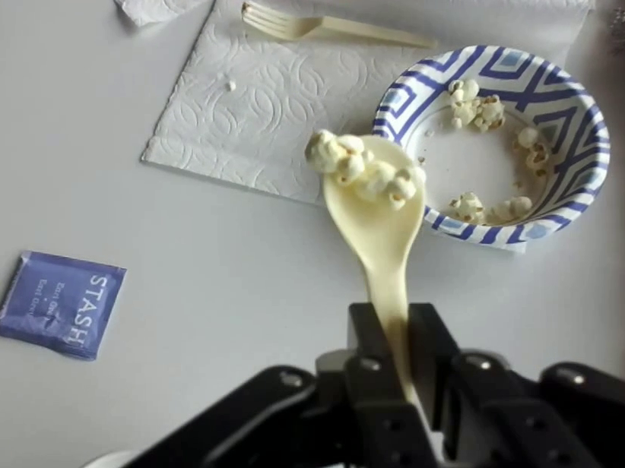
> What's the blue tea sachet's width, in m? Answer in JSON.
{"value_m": 0.075}
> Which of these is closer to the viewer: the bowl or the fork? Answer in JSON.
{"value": "bowl"}
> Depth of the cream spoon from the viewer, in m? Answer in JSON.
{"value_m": 0.176}
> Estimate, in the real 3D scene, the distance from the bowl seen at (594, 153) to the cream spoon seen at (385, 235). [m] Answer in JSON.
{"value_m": 0.244}
